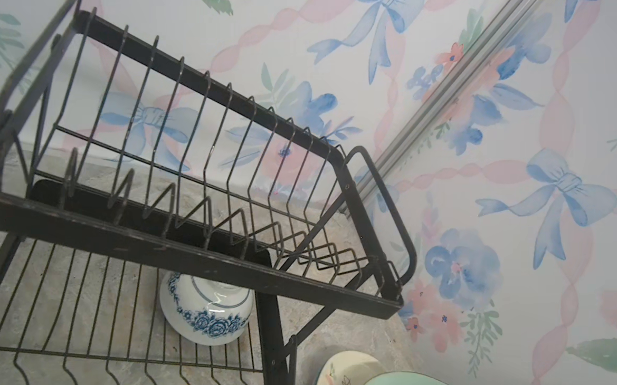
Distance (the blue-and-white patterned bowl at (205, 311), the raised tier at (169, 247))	230 mm
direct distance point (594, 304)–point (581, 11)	450 mm
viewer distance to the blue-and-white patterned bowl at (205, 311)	381 mm
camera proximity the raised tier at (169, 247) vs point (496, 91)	the raised tier at (169, 247)
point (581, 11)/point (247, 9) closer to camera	point (247, 9)
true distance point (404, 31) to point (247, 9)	282 mm
